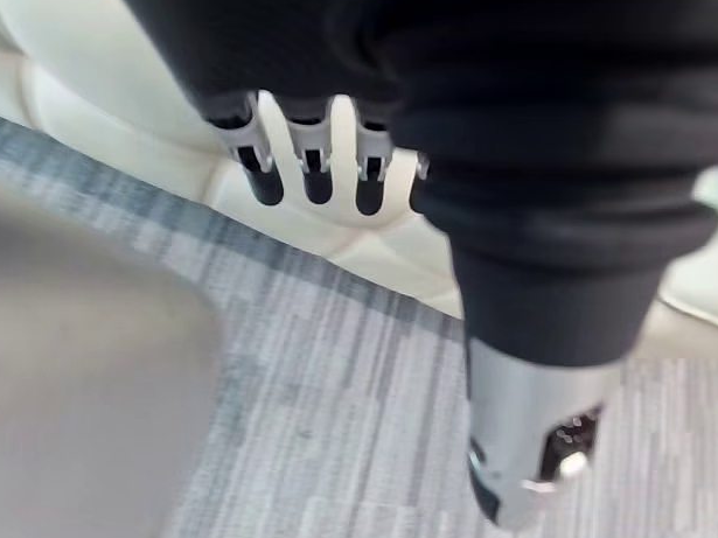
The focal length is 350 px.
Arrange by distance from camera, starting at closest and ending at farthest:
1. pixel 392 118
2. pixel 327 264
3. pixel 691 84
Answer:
pixel 691 84, pixel 392 118, pixel 327 264

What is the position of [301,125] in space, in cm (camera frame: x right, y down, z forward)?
(-2.4, -5.9, 14.7)

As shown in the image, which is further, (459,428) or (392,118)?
(459,428)

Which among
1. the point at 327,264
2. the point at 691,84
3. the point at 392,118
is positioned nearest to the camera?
the point at 691,84

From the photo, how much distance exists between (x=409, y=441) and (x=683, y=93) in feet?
2.27

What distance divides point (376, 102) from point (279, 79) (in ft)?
0.07

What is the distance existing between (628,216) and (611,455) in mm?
1201

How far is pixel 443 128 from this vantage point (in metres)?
0.05

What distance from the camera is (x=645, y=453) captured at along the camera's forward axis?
39.06 inches

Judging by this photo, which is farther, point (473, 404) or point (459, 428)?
point (459, 428)

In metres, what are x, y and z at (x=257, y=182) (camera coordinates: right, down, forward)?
(-0.048, -0.041, 0.170)

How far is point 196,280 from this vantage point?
20.58 inches

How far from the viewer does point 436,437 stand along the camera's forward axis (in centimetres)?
67.0

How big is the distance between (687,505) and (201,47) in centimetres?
163.7

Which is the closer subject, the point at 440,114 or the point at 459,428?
the point at 440,114

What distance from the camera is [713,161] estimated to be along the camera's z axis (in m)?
0.04

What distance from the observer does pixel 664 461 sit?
3.400 ft

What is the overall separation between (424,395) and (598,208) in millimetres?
684

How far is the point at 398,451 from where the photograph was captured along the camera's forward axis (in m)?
0.63

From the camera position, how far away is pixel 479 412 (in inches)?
2.59

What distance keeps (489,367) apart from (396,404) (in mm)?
629

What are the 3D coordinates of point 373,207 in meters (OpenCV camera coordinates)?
(0.008, -0.036, 0.206)

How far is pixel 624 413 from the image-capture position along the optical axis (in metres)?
0.97
